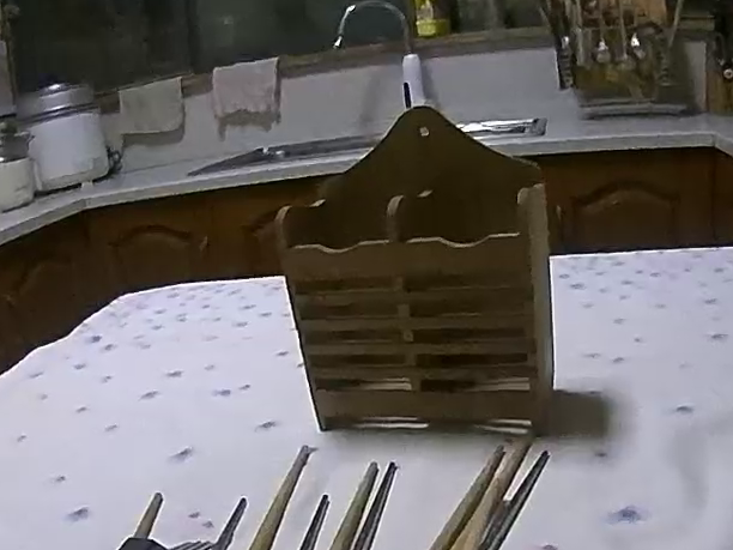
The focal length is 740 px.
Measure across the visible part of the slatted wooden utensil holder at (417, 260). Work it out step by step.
Actual span ~ 18.9 cm
Edges: (408, 110), (421, 422)
Span in pixels = sqrt((421 - 408)**2 + (422 - 110)**2) = 312 px
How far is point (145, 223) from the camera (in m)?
1.570
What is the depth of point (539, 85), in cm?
186.3
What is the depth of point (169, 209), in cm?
155.1
